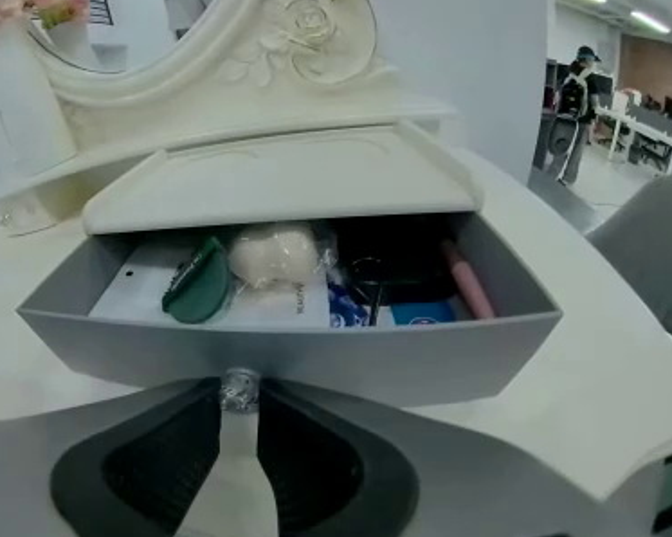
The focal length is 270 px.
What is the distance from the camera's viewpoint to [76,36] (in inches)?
8.95

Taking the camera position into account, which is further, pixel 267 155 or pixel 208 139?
pixel 208 139

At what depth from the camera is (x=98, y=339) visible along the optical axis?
9.0 centimetres

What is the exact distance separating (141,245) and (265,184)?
10.8 cm

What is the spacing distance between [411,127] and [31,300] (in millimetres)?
294

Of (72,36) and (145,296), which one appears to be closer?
(145,296)

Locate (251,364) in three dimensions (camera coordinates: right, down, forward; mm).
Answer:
(-33, 40, 105)

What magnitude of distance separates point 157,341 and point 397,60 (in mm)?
414

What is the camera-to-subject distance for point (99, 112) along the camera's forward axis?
0.880 ft

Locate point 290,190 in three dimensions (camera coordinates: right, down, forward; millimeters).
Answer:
(-24, -45, 152)

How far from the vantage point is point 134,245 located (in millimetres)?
162

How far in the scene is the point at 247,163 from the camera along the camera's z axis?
193 millimetres

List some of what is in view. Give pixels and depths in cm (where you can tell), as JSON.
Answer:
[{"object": "pink tube", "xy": [469, 282]}, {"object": "white puff", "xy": [274, 258], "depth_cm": 14.2}, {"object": "small clear drawer knob", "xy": [238, 390]}]

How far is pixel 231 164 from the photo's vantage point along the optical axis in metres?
0.194

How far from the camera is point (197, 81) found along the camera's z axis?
0.285m

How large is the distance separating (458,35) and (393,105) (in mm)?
193

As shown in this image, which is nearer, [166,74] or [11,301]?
[11,301]

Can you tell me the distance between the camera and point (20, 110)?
17.2cm
